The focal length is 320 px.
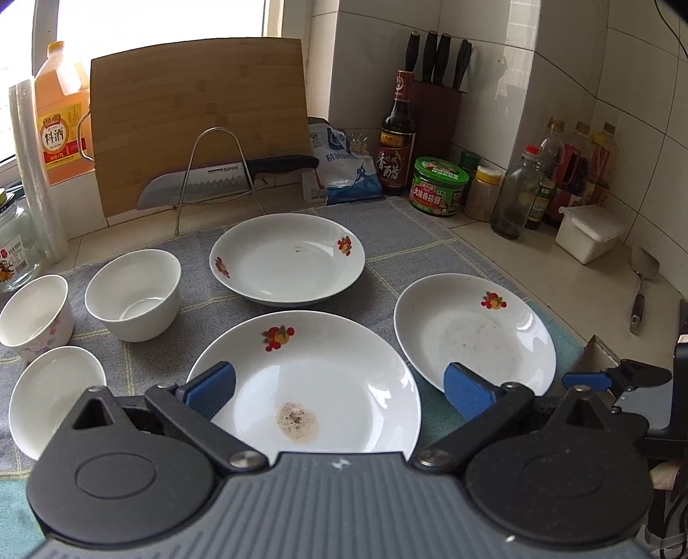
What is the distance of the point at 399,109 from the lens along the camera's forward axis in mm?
513

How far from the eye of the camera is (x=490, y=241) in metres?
0.517

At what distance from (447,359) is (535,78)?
535mm

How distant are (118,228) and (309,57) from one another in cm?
50.9

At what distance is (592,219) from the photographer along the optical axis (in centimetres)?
49.6

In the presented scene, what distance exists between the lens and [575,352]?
0.321 metres

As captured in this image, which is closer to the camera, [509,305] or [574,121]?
[509,305]

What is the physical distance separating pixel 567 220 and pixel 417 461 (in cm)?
64.4

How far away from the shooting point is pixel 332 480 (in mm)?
54

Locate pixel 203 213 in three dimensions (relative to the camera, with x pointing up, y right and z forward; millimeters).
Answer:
(128, -231, 501)

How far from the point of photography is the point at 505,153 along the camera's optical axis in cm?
51.9

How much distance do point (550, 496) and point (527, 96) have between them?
2.064 ft

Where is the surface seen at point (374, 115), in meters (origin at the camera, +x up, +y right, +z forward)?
(0.367, 0.076, 0.608)

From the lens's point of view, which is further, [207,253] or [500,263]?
[500,263]

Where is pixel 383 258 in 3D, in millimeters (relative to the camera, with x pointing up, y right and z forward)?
(41, 62, 436)

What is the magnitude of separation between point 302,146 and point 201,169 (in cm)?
18.4

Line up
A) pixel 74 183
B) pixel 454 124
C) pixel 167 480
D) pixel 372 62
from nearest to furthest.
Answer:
pixel 167 480 < pixel 74 183 < pixel 372 62 < pixel 454 124

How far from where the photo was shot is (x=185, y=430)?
0.068 metres

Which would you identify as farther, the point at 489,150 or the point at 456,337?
the point at 489,150

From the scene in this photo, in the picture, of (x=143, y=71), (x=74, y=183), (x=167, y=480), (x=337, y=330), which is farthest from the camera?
(x=74, y=183)

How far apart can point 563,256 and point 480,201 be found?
0.666ft

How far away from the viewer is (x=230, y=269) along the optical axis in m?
0.372

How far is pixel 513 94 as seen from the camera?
451 millimetres
